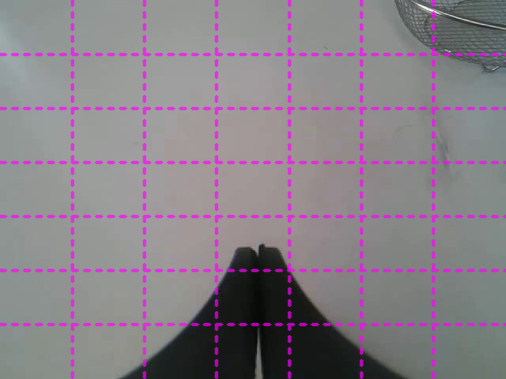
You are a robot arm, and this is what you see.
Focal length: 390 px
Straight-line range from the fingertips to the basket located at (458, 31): 11.5 inches.
